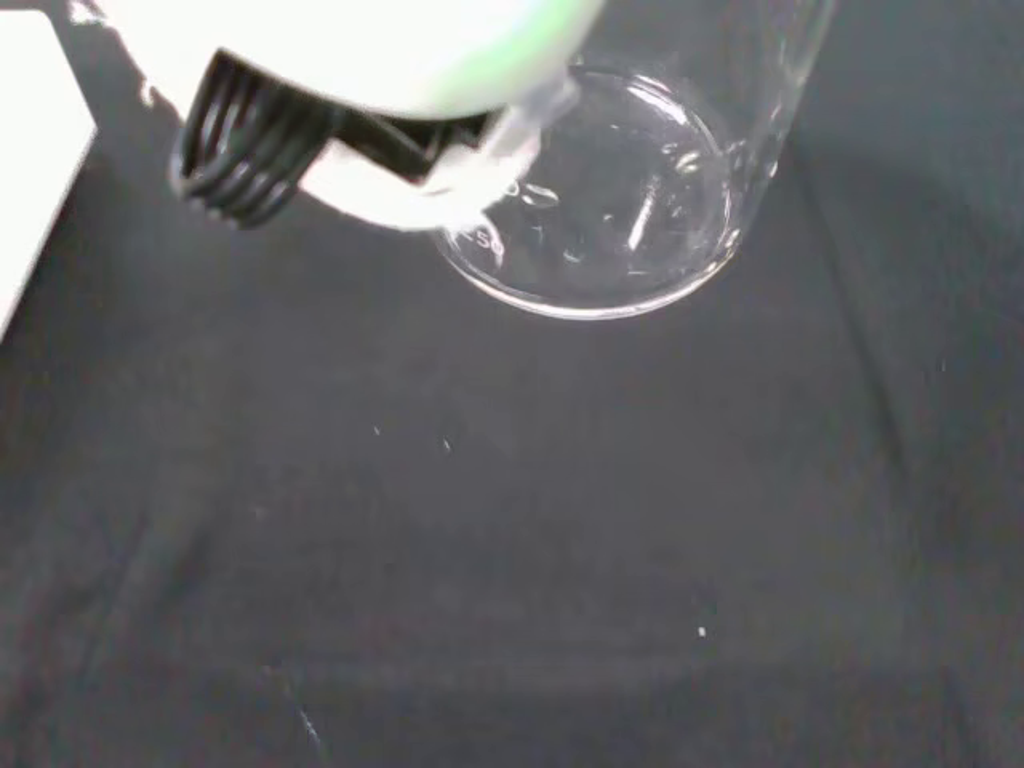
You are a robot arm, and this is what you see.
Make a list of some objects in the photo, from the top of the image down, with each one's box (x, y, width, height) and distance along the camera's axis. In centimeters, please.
clear glass beaker: [437, 0, 398, 320]; 36.0 cm
white box: [0, 11, 96, 330]; 34.2 cm

